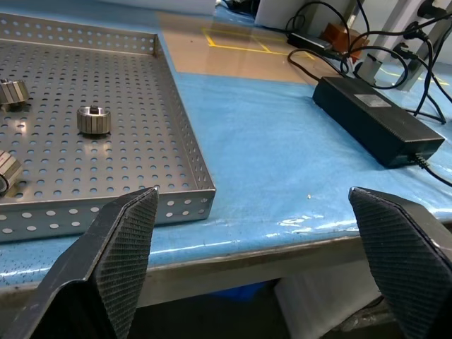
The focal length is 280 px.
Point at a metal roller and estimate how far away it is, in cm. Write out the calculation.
Location: (93, 118)
Edges: (77, 120), (110, 120)
Size in the image = 110 - 77 = 33 px
Actual size ~ 3.3 cm
Distance from the camera = focal length * actual size / size in the image = 280 * 3.3 / 33 = 28.0 cm
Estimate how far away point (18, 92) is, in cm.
30.4
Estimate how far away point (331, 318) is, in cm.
82.8
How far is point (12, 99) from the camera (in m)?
0.304
